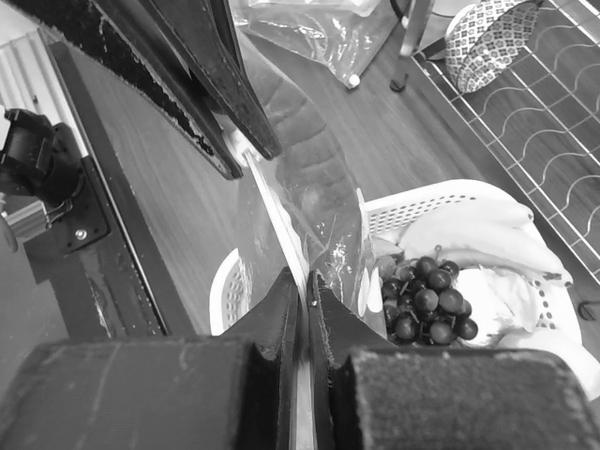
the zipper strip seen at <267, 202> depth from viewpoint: 0.125 m.
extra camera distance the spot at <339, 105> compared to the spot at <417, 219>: 0.095 m.
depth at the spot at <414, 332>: 0.340 m.
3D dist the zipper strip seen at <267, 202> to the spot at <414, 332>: 0.264 m.
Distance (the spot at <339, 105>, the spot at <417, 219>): 0.213 m.
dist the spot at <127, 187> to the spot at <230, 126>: 0.481 m.
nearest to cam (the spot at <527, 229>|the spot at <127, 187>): The spot at <527, 229>.
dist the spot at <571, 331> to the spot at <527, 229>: 0.105 m.
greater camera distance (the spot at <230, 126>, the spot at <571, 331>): The spot at <571, 331>.
